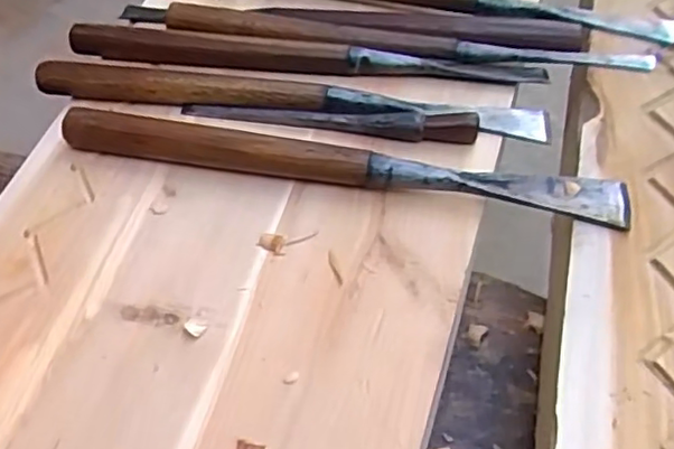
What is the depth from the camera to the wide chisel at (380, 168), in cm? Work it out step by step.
Opposite edges: (61, 129), (628, 207)
Physical size across the view ≈ 25.1 cm
Size in the image = √((628 − 61)² + (207 − 129)²) = 572 px
Focal length ≈ 700 px
Depth = focal length × physical size / size in the image = 700 × 25.1 / 572 = 30.7 cm
